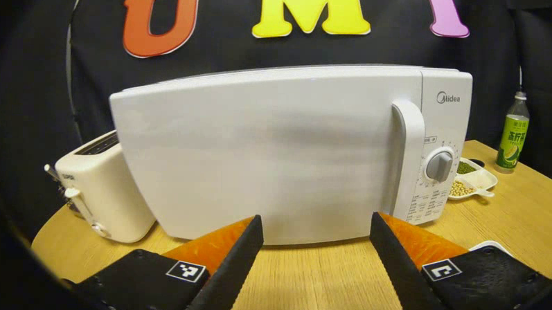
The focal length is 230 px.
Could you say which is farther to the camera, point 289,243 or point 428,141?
point 289,243

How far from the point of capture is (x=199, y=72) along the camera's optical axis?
57.3 centimetres

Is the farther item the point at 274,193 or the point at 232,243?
the point at 274,193

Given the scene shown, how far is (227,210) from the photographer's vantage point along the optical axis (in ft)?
0.778

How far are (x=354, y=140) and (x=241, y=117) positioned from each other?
10.3 cm

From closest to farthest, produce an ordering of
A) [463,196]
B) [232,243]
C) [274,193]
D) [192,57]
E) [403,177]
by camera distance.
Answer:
[232,243] < [403,177] < [274,193] < [463,196] < [192,57]

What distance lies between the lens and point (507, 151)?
0.276 m

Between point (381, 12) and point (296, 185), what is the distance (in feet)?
2.079

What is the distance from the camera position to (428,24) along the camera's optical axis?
444 millimetres

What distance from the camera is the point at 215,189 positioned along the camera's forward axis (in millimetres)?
222

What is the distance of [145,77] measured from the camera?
57.0cm

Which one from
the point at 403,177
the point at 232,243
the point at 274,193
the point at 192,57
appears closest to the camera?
the point at 232,243

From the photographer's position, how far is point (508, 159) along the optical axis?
0.907ft

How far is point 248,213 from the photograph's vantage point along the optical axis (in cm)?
23.8

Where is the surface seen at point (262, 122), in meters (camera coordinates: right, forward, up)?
(-0.011, 0.183, 0.031)

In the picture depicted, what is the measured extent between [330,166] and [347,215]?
0.080 metres

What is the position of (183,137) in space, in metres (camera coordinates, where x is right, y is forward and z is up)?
(-0.086, 0.194, 0.016)

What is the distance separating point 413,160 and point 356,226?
0.122 meters

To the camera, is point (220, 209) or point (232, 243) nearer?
point (232, 243)

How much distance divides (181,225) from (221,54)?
1.683 ft

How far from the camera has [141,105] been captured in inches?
7.08

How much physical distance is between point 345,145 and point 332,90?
59mm

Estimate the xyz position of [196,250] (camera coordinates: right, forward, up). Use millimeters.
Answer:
(-45, 105, -59)
